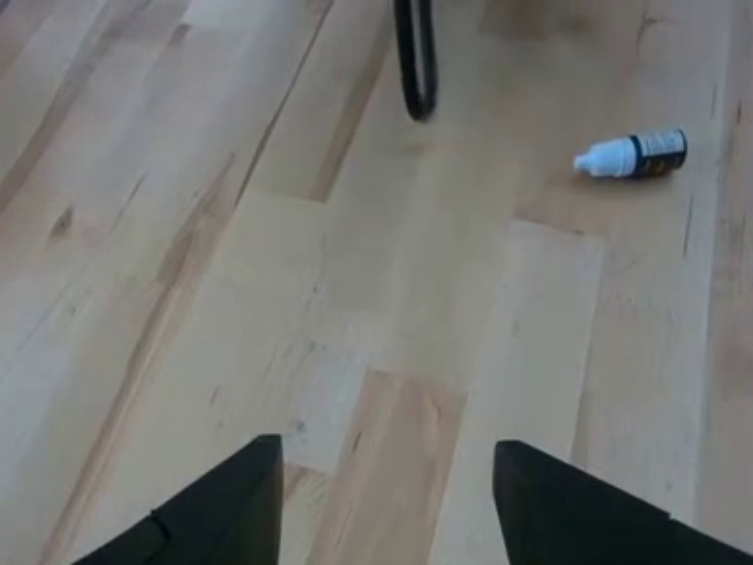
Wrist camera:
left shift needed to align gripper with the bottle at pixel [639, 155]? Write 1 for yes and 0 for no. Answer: 0
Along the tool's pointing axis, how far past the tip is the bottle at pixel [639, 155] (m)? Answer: 0.203m
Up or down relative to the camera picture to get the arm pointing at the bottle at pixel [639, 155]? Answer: up
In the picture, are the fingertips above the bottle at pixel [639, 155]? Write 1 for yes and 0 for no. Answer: 0
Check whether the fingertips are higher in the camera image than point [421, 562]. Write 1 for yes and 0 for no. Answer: 1
